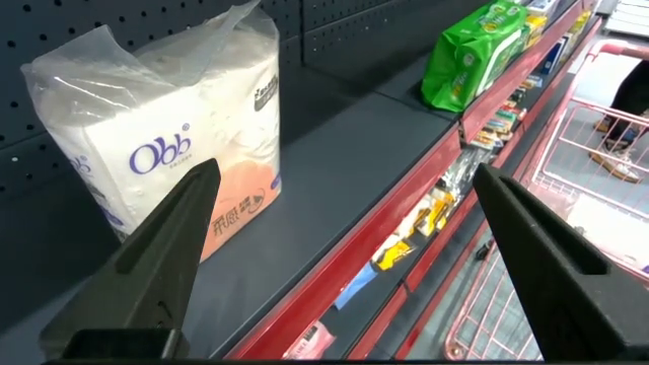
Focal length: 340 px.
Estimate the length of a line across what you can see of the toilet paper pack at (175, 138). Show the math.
Actual span ≈ 15.4 cm
Edge pixels: (66, 156), (278, 122)
Apparent span = √((278 − 66)² + (156 − 122)²) = 215 px
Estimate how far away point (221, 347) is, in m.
0.266
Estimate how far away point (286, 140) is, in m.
0.453
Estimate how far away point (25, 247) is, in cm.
32.4
